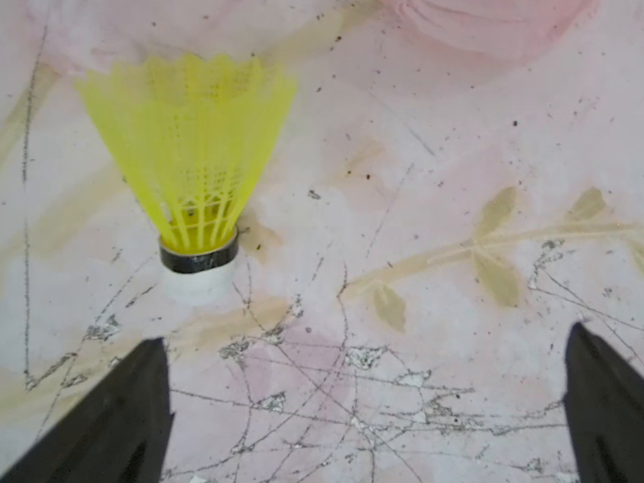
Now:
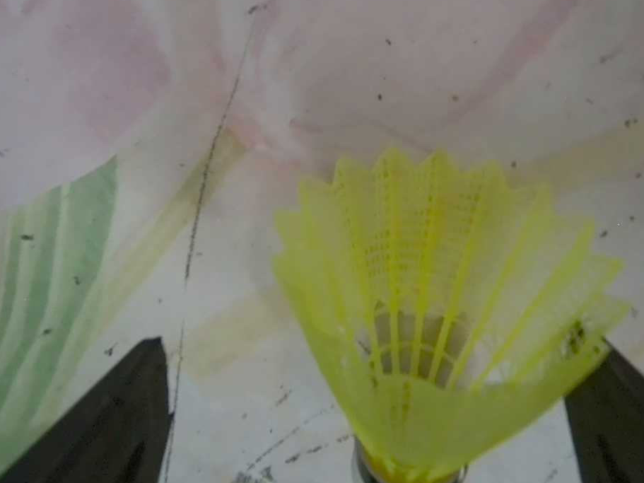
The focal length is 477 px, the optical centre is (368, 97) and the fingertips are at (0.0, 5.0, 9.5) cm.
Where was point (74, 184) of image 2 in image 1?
out of view
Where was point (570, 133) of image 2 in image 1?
[284, 29]
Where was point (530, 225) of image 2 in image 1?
[271, 92]
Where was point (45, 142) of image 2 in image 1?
out of view
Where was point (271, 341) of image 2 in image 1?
[100, 214]
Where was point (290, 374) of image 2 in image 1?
[118, 236]
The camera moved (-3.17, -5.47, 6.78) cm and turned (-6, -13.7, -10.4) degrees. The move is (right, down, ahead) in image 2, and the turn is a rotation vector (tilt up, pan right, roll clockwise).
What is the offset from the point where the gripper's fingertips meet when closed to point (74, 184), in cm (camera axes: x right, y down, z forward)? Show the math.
Same point in image 1: out of view, so can't triangulate
Depth ≈ 12.4 cm
Right of the camera ≈ -7.7 cm
Down from the camera ≈ 2.1 cm
Offset = (right, down, depth) − fingertips = (-7.7, 2.1, 12.4) − (0.0, 5.0, 9.5) = (-7.7, -2.9, 2.9) cm
Is that point where the fingertips would close? no
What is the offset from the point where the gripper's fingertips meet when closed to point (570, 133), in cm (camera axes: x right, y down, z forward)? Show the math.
Same point in image 1: (284, 29)
Lens distortion: small
With the camera's turn undone = (284, 29) rotated by (6, 13.7, 10.4) degrees = (416, -26)
Disparity in y = -26 − 133 = -159 px
Pixels from centre = -26 − 97 = -123 px
Depth = (focal length × move down − pixels from centre × move ahead) ÷ disparity = (477 × (-5.47) − (-123) × 6.78) ÷ (-159) = (-2609.19 − (-833.94)) ÷ (-159) = -1775.25 ÷ (-159) = 11.2 cm
Right of the camera = (x − centre x) × depth ÷ focal length = (570 − 368) × 11.2 ÷ 477 = 4.7 cm
Down from the camera = (y − centre y) × depth ÷ focal length = (133 − 97) × 11.2 ÷ 477 = 0.8 cm
Offset = (right, down, depth) − fingertips = (4.7, 0.8, 11.2) − (0.0, 5.0, 9.5) = (4.7, -4.2, 1.7) cm
Is that point where the fingertips would close? no
